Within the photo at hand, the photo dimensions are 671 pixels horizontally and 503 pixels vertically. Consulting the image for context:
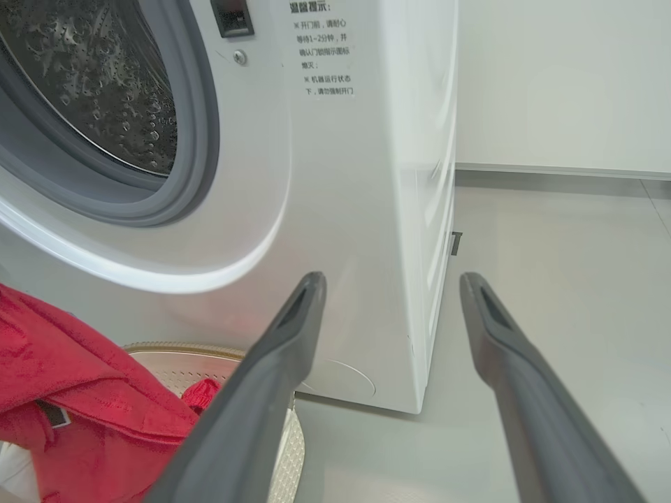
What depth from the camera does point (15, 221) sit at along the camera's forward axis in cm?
42.0

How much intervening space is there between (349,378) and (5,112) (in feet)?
1.468

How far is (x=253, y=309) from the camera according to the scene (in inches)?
13.96

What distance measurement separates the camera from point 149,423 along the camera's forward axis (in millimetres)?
280

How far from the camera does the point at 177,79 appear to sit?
0.794 ft

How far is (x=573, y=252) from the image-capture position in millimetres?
617

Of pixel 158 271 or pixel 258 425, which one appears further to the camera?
pixel 158 271

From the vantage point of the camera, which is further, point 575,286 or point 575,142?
point 575,142

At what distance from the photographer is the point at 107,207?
13.94 inches

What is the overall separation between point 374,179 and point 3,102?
39.9cm

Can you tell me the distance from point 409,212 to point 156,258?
27.7 cm

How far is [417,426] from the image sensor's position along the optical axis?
42.1 centimetres

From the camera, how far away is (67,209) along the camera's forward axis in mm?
386

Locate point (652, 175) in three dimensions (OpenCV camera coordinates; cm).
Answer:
(67.5, -16.8, 65.0)

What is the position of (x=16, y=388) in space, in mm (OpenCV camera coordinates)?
(-205, 89, 230)

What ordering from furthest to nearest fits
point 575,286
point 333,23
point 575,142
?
point 575,142 → point 575,286 → point 333,23

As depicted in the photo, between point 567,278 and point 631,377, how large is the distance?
0.206m
